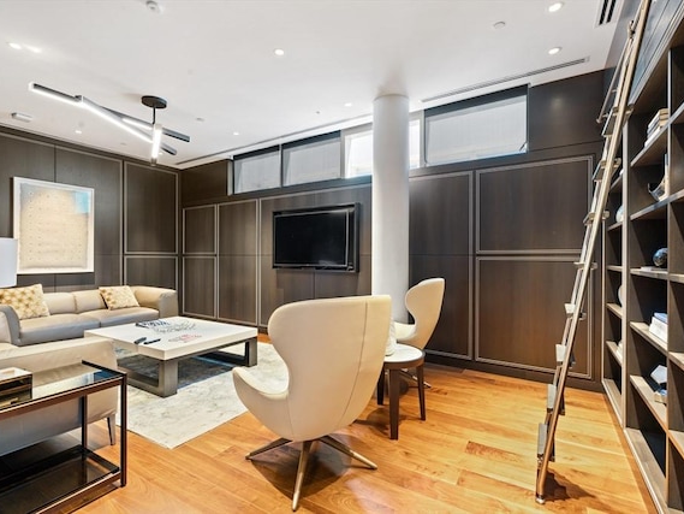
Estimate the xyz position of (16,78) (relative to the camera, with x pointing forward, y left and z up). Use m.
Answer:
(3.50, 3.17, 1.73)

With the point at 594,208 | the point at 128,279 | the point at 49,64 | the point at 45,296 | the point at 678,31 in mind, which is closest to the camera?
the point at 678,31

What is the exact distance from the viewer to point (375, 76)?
351 cm

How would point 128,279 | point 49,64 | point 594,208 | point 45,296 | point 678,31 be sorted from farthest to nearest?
point 128,279, point 45,296, point 49,64, point 594,208, point 678,31

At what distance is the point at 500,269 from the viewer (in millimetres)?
3884

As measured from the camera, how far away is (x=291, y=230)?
5407mm

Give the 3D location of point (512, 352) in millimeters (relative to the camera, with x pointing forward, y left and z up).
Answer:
(3809, -1734, -966)

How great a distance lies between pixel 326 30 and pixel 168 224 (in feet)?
17.1

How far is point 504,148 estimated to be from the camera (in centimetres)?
395

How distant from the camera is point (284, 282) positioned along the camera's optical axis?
5587 millimetres

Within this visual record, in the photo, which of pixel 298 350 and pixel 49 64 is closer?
pixel 298 350

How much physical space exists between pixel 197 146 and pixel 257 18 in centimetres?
345

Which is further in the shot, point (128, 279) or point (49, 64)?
point (128, 279)

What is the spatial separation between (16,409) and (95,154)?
539 cm

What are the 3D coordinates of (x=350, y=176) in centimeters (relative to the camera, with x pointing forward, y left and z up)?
(505, -11, 110)

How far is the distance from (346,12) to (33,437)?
10.6ft

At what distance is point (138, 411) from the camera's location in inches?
112

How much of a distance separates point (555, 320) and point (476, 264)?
0.90 metres

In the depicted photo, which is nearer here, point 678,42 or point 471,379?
point 678,42

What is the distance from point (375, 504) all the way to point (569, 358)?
1.18 metres

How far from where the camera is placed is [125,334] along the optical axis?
11.9 ft

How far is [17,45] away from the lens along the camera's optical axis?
9.63 feet

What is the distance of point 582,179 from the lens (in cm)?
348
